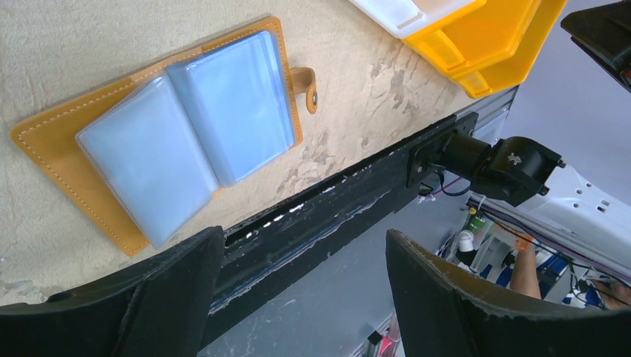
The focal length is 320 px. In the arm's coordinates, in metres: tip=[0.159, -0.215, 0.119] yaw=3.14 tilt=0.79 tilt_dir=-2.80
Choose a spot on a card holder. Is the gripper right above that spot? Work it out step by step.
Card holder: at (42, 135)
Going straight down, the gripper lands at: (200, 154)
Gap right in the image ≈ -0.071 m
Gap up in the image ≈ 0.035 m
Image right, in the arm's axes = (cos(yaw), sin(yaw)) = (cos(3.14), sin(3.14)) = (-1.000, 0.002)
Image up, in the arm's axes = (-sin(yaw), cos(yaw)) = (-0.002, -1.000)
Move = gap right × image right + gap up × image up = -0.071 × (-1.000, 0.002) + 0.035 × (-0.002, -1.000) = (0.071, -0.035) m
New position = tip + move = (0.159, -0.215) + (0.071, -0.035) = (0.230, -0.250) m
Distance to move = √(0.071² + (-0.035)²) = 0.079 m
Lined up (within 0.02 m)? 0.079 ≥ 0.02, so no
